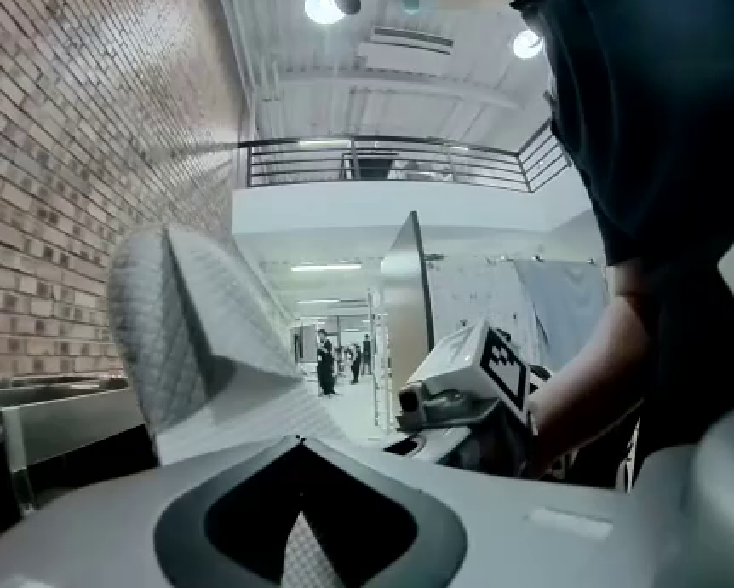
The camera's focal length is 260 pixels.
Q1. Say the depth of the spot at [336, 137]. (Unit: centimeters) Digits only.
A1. 327

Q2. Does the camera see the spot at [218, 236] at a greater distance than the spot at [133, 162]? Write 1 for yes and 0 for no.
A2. 1

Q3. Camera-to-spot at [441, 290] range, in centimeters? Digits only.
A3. 220

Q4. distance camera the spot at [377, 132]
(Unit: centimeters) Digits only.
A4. 465

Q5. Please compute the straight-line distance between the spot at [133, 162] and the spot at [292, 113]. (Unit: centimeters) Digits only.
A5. 399

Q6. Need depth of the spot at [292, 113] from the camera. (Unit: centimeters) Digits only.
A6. 394

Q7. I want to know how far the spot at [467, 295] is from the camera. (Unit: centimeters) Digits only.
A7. 222

